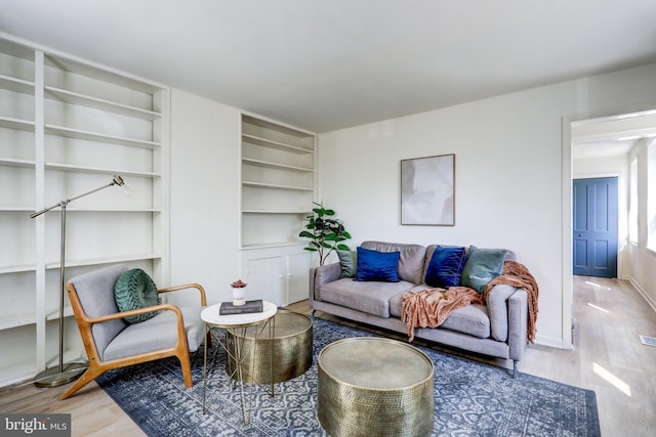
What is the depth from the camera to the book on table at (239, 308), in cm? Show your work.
Opposite edges: (219, 309), (263, 306)
True size parallel to the image plane ≈ 29.7 cm
Size in the image = √((263 − 219)² + (309 − 306)²) = 44 px
Focal length ≈ 300 px
Depth = focal length × true size ÷ size in the image = 300 × 29.7 ÷ 44 = 202.5 cm
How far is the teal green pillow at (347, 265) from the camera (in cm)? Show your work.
Opposite edges: (346, 250), (346, 277)
True size parallel to the image plane ≈ 32.3 cm
Size in the image = 277 − 250 = 27 px
Depth = focal length × true size ÷ size in the image = 300 × 32.3 ÷ 27 = 358.9 cm
